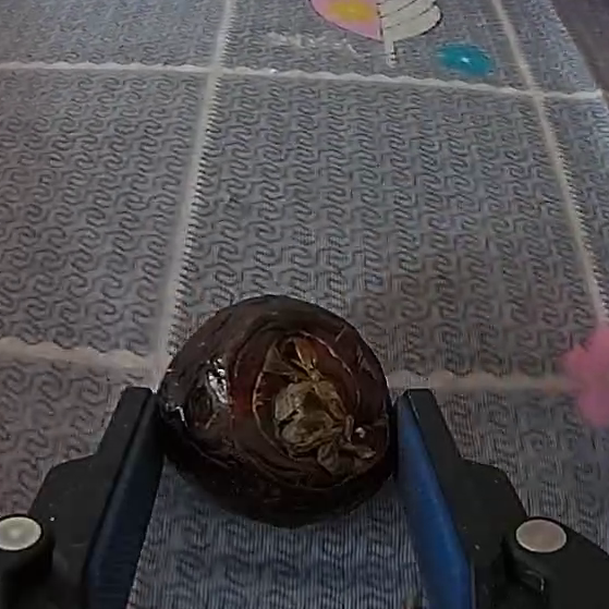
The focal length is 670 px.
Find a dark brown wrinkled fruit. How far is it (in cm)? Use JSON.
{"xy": [277, 397], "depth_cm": 10.8}
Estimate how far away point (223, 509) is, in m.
0.12
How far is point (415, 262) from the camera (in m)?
0.16
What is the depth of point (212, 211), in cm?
16.9
